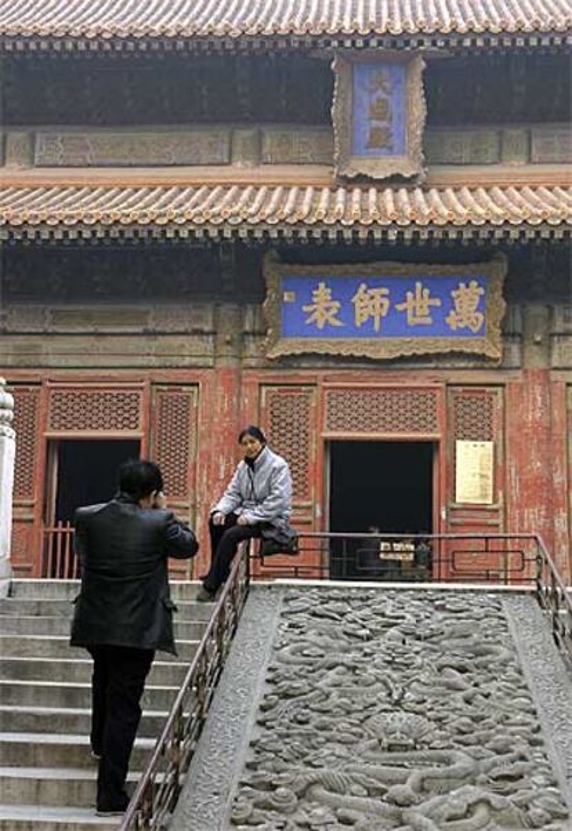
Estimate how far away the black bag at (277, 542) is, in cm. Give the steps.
Edges: (259, 542), (298, 542)
Real span ≈ 28.2 cm
Apparent span = 298 - 259 = 39 px
Focal length ≈ 1100 px
Depth = focal length · real span / apparent span = 1100 · 28.2 / 39 = 795.4 cm
